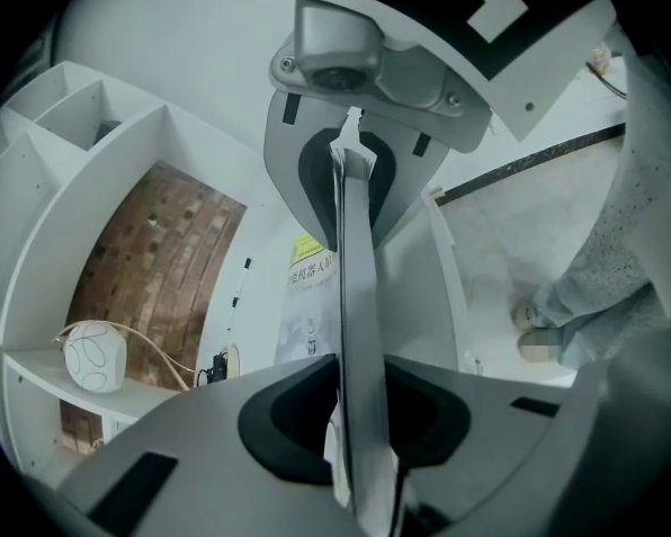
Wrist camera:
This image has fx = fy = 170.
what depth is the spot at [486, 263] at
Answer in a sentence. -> The camera is separated from the spot at [486, 263] by 639 millimetres.
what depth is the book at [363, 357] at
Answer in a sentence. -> The camera is separated from the book at [363, 357] by 80 millimetres.
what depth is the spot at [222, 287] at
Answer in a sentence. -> The camera is separated from the spot at [222, 287] by 499 millimetres.
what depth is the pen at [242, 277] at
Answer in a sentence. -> The camera is separated from the pen at [242, 277] by 533 millimetres.
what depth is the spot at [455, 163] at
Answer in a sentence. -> The camera is separated from the spot at [455, 163] by 751 millimetres.
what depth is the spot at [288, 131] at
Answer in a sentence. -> The camera is separated from the spot at [288, 131] by 67 millimetres.
